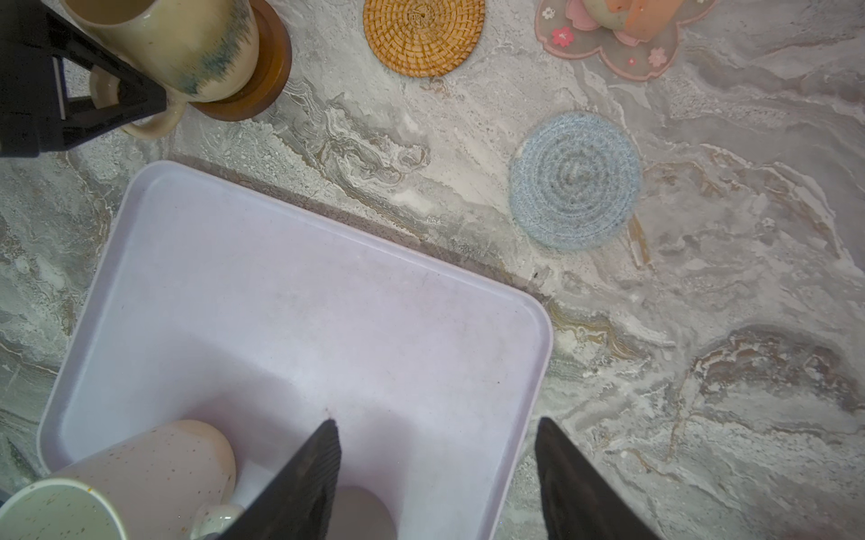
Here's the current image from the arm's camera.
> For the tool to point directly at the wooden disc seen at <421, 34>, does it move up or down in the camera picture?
up
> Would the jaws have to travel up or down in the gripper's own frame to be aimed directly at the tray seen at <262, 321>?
down
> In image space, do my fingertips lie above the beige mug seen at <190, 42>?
No.
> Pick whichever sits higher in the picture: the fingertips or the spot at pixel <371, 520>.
The fingertips.
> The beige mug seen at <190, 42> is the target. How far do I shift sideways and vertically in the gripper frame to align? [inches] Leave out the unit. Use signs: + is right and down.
(-6.4, -4.8)
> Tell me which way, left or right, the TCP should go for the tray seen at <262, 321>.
left
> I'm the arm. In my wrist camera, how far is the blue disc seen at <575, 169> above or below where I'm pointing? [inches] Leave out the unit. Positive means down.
-1.6
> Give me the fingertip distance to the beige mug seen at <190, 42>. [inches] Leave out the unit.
10.6
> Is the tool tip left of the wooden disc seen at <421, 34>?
No.
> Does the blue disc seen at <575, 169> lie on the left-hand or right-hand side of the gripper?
right
